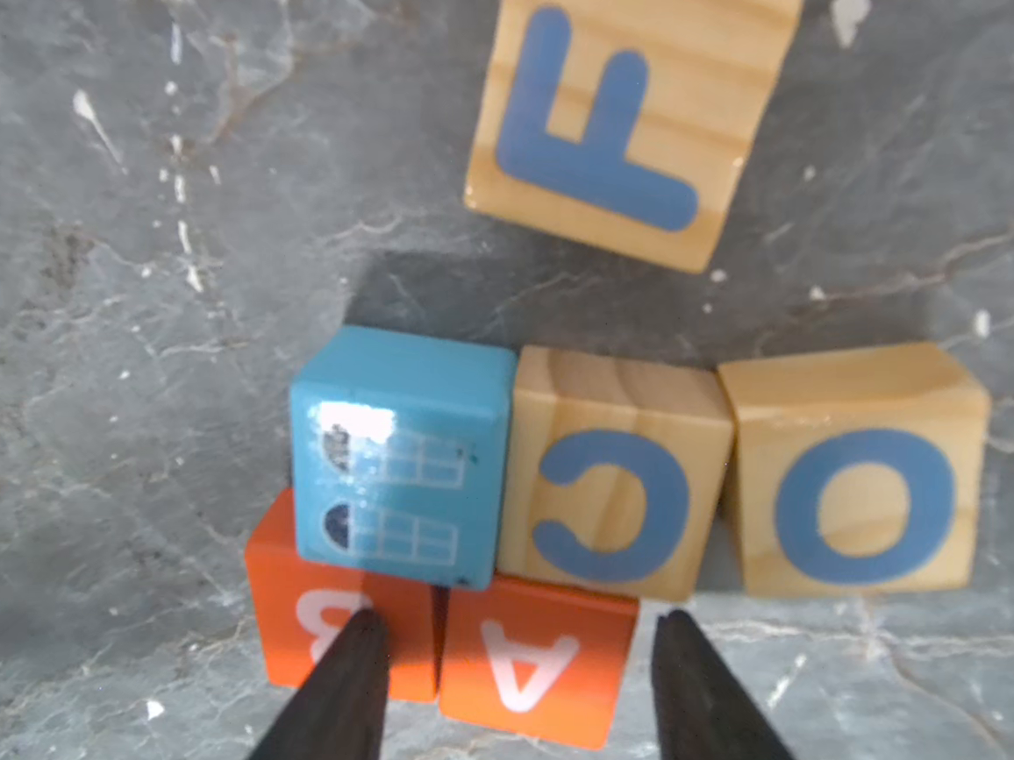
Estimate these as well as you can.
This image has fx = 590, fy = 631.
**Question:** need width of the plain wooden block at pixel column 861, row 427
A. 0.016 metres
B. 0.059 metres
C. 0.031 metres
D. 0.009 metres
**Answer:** C. 0.031 metres

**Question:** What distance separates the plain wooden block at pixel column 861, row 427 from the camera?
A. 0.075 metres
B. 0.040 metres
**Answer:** A. 0.075 metres

